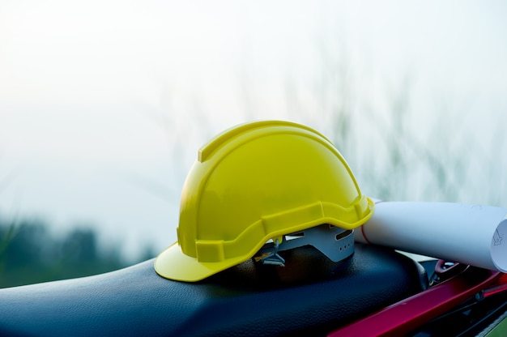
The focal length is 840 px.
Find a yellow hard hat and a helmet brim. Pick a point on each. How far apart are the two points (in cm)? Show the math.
Yellow hard hat: pixel (258, 197), depth ≈ 104.6 cm
Helmet brim: pixel (187, 266), depth ≈ 106.8 cm
Gap across the image ≈ 12.7 cm
Depth gap = 106.8 - 104.6 = 2.2 cm
Distance = sqrt(gap across the image^2 + depth gap^2) = sqrt(12.7^2 + 2.2^2) = 12.9 cm
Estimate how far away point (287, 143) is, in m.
1.089
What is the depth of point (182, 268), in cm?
106.6
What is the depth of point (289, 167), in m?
1.067
